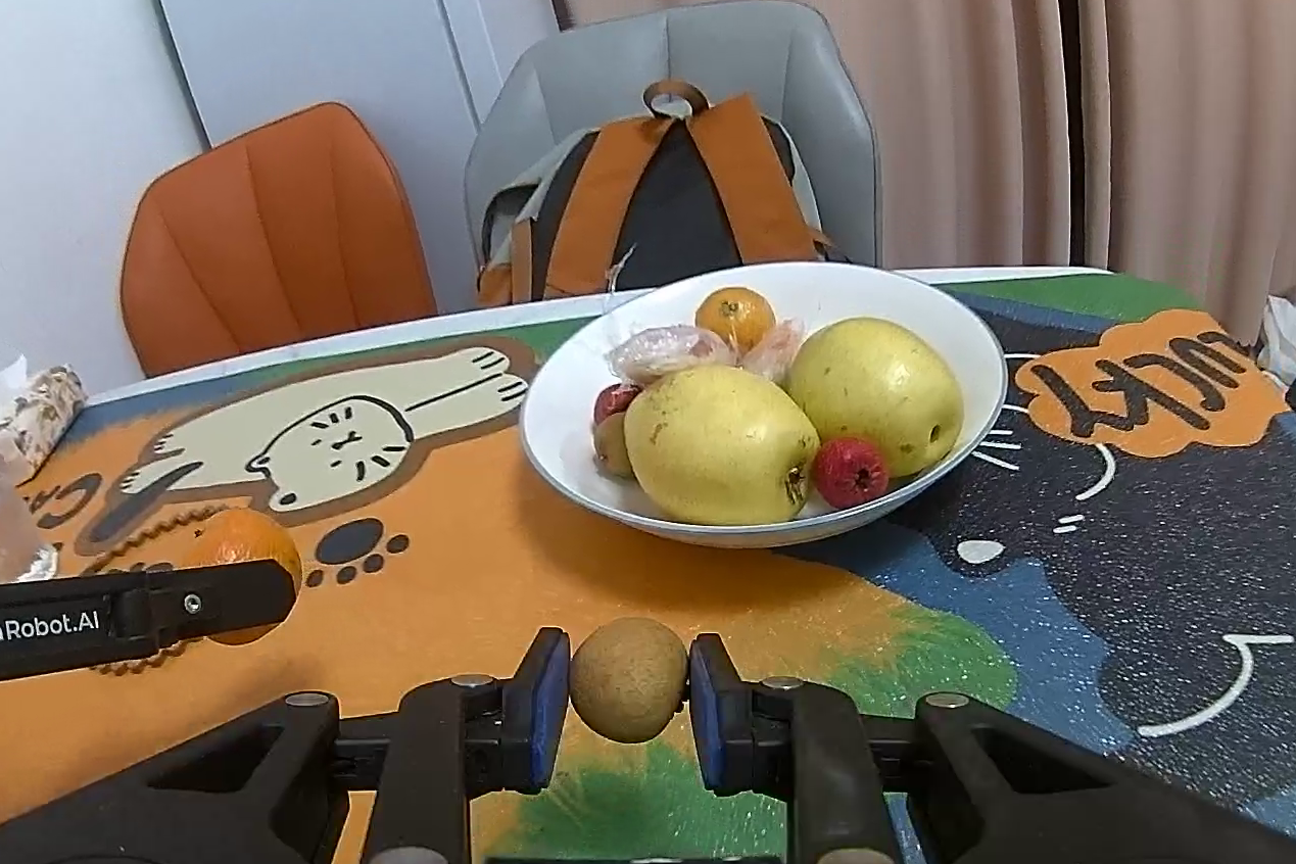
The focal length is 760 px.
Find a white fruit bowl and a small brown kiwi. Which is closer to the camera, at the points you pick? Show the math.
White fruit bowl: pixel (970, 323), depth ≈ 30.9 cm
Small brown kiwi: pixel (630, 677), depth ≈ 12.5 cm
Comparison: 12.5 < 30.9
Closer to the camera: small brown kiwi
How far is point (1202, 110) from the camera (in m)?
1.103
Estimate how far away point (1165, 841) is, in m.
0.051
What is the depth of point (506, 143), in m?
0.814
